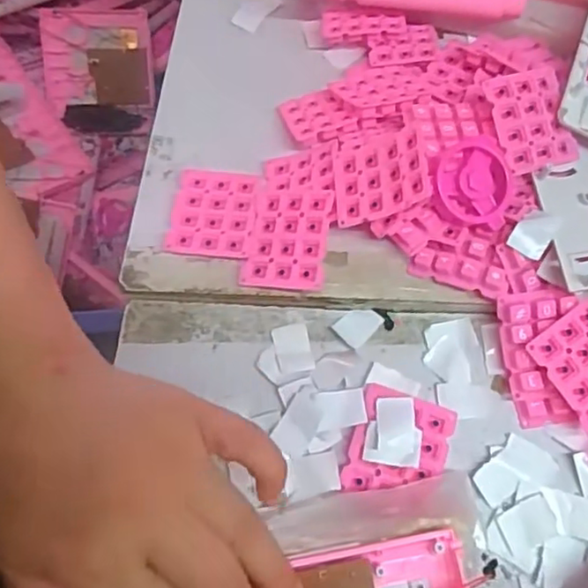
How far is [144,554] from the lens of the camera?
0.237 meters

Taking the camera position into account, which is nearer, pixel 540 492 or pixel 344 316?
pixel 540 492

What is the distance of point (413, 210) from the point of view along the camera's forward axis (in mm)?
354

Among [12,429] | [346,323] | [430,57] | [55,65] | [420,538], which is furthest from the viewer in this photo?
[55,65]

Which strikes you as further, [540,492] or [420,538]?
[540,492]

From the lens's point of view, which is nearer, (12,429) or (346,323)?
(12,429)

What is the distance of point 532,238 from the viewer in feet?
1.103

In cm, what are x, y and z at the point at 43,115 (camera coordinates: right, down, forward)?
(-33.0, -23.9, 83.8)

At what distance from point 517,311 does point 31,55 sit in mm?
850

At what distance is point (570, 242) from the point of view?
336 millimetres

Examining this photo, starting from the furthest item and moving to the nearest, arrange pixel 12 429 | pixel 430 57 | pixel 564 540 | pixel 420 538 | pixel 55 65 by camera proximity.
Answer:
pixel 55 65 → pixel 430 57 → pixel 564 540 → pixel 420 538 → pixel 12 429

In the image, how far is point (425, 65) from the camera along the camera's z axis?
1.370 ft

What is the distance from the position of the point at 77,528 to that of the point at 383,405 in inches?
6.57

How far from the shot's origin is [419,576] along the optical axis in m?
0.296

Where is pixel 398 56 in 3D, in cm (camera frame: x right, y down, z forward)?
(7.4, -16.8, 41.9)

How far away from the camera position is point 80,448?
250mm

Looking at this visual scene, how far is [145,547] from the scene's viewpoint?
237mm

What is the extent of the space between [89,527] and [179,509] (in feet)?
0.099

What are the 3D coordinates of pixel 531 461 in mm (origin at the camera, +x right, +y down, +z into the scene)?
(130, 91, 338)

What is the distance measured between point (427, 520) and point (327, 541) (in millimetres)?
48

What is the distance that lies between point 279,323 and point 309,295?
0.026 metres

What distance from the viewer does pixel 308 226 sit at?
361 millimetres

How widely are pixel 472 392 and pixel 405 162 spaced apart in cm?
13.7
